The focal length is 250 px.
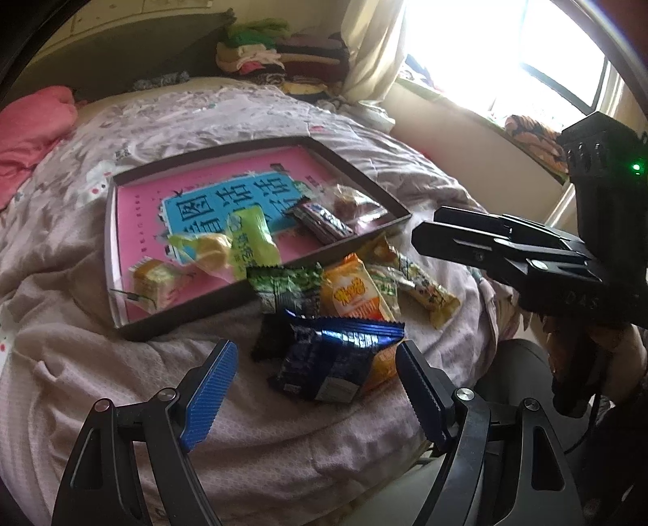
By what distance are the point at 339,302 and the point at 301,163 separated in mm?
255

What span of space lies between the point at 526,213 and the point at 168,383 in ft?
5.750

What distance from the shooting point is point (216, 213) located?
0.245m

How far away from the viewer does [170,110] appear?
50.4 centimetres

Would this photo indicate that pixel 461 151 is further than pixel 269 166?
Yes

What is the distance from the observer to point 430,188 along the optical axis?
389mm

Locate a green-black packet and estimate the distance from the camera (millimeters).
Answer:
[284,287], 162 millimeters

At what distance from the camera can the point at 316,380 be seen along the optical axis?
14.3 cm

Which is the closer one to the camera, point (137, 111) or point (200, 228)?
point (200, 228)

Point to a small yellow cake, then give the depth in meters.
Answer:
(156, 281), 0.147 meters

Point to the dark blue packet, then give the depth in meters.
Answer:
[336, 360], 0.139 meters

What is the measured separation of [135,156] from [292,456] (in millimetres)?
468

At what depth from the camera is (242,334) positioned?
173 mm

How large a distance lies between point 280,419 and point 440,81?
251.7 centimetres

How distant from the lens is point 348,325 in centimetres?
14.4

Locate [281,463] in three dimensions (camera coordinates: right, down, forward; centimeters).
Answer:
(-2.2, 11.2, 11.8)

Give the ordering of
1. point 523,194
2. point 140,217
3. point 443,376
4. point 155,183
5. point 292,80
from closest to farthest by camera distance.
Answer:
point 443,376
point 140,217
point 155,183
point 523,194
point 292,80

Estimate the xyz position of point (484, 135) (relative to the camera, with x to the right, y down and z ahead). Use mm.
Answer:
(1059, -908, 1152)

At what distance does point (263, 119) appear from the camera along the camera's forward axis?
0.524m

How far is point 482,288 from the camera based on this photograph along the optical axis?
26.0 centimetres
